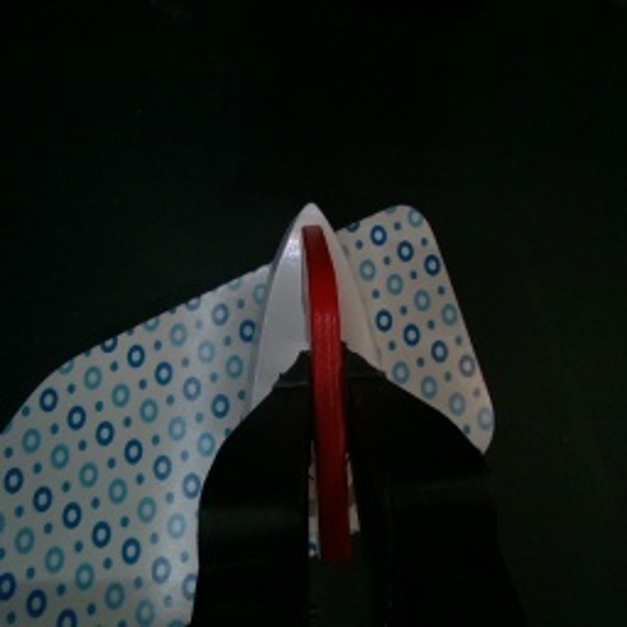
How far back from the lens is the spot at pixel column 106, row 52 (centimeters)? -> Roughly 20.9 cm.
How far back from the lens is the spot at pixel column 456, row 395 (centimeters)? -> Roughly 19.3 cm.
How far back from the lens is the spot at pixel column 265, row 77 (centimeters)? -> Roughly 21.2 cm.
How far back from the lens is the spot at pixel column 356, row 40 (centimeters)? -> Roughly 21.9 cm.
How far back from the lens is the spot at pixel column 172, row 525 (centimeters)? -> Roughly 17.6 cm.
